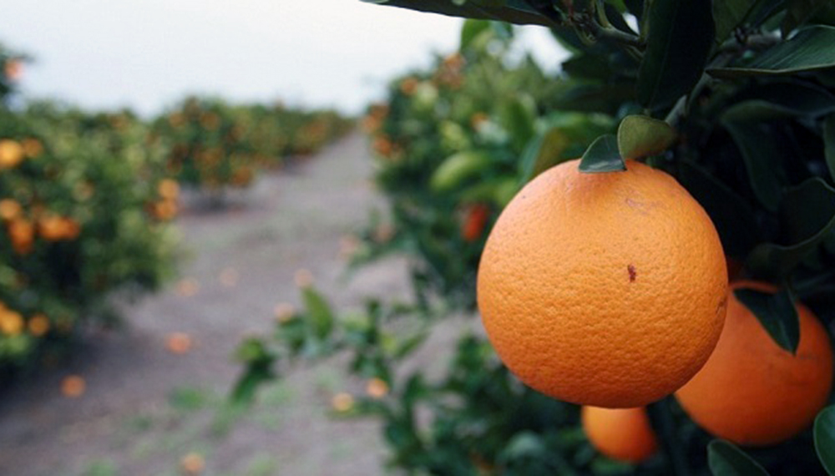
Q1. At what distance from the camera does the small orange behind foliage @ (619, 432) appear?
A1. 95 centimeters

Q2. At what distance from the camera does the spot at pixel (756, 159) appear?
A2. 79 centimeters

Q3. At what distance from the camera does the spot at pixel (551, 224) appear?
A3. 69 centimeters

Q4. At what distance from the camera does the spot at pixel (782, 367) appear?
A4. 77 centimeters

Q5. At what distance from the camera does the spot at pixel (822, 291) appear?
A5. 82 centimeters

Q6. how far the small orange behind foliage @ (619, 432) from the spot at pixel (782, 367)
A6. 21 centimeters

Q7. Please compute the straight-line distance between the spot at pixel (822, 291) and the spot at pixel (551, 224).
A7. 26 centimeters

